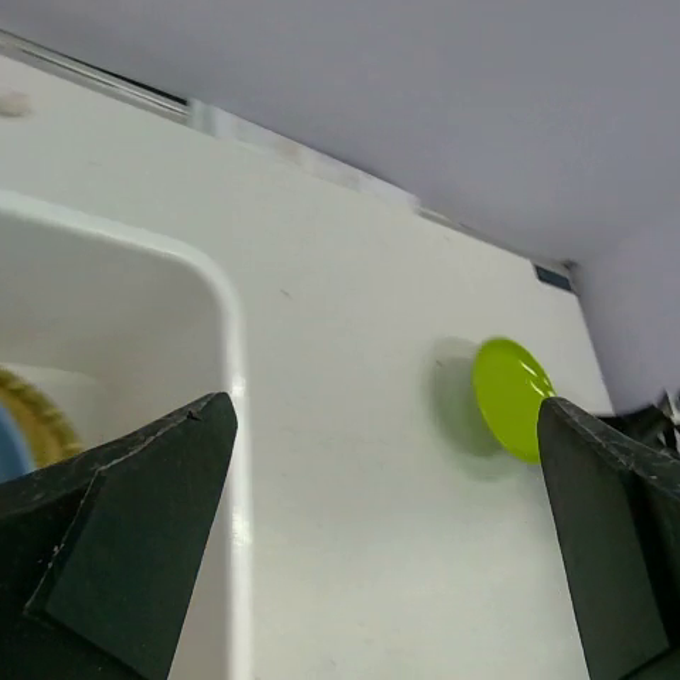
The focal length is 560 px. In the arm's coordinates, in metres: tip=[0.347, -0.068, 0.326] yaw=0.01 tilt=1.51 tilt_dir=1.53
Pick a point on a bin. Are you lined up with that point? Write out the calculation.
Bin: pixel (227, 326)
Spot straight below the gripper: (76, 585)
Offset right in the picture ≈ 0.000 m
Offset up in the picture ≈ 0.106 m
Picture right, in the arm's axes = (cos(yaw), sin(yaw)) = (cos(0.01), sin(0.01)) = (1.000, 0.010)
Picture up, in the arm's axes = (-sin(yaw), cos(yaw)) = (-0.010, 1.000)
Move = offset right * picture right + offset up * picture up = 0.000 * (1.000, 0.010) + 0.106 * (-0.010, 1.000) = (-0.001, 0.106) m
Target = tip + move = (0.347, -0.068) + (-0.001, 0.106) = (0.346, 0.038) m
Distance to move = sqrt((-0.001)^2 + 0.106^2) = 0.106 m
Lined up (within 0.02 m)? 0.106 >= 0.02, so no
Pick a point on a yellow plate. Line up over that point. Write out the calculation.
Yellow plate: pixel (38, 404)
Spot straight below the gripper: (76, 585)
Offset right in the picture ≈ -0.062 m
Offset up in the picture ≈ 0.072 m
Picture right, in the arm's axes = (cos(yaw), sin(yaw)) = (cos(0.01), sin(0.01)) = (1.000, 0.010)
Picture up, in the arm's axes = (-sin(yaw), cos(yaw)) = (-0.010, 1.000)
Move = offset right * picture right + offset up * picture up = -0.062 * (1.000, 0.010) + 0.072 * (-0.010, 1.000) = (-0.063, 0.071) m
Target = tip + move = (0.347, -0.068) + (-0.063, 0.071) = (0.284, 0.003) m
Distance to move = sqrt((-0.063)^2 + 0.071^2) = 0.095 m
Already lined up (within 0.02 m)? 0.095 >= 0.02, so no
